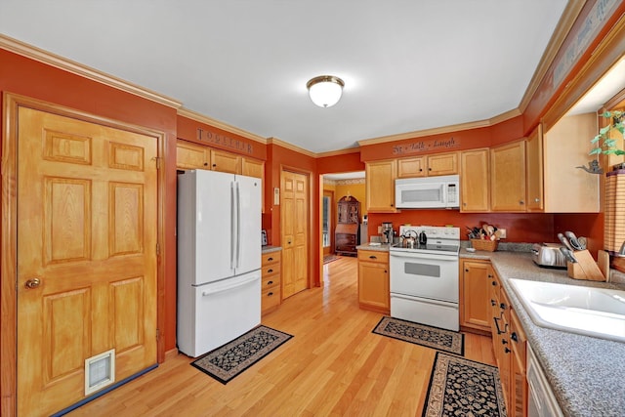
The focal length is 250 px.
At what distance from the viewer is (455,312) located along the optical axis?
2826 millimetres

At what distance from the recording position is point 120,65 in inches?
72.2

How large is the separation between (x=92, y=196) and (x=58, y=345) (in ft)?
3.41

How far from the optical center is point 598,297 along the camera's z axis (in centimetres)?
140

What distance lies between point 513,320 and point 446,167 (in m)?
2.29

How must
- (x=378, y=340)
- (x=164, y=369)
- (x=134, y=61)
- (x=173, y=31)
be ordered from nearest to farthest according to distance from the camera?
(x=173, y=31) → (x=134, y=61) → (x=164, y=369) → (x=378, y=340)

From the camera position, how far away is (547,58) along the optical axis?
1705 mm

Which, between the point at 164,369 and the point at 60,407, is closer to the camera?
the point at 60,407

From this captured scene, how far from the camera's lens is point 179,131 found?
2.65 metres

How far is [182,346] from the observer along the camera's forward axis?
2406 millimetres

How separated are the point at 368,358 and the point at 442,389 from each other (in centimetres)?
64

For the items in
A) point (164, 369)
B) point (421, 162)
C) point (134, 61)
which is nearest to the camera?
point (134, 61)

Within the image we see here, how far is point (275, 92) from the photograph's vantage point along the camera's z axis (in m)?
2.27

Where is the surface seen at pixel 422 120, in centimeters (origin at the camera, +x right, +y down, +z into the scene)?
(130, -104, 298)

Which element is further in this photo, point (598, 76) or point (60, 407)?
point (60, 407)

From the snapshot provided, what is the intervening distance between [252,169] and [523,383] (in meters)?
3.27

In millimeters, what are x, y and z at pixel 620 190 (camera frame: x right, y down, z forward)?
(1857, -106, 1517)

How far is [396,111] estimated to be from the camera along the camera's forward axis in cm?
271

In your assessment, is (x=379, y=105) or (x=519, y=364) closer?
(x=519, y=364)

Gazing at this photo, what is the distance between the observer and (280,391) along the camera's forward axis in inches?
76.5

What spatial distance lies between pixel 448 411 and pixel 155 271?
2.54m

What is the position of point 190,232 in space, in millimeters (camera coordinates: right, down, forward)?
(-1140, 229, 2359)

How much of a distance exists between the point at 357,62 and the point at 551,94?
1.36m
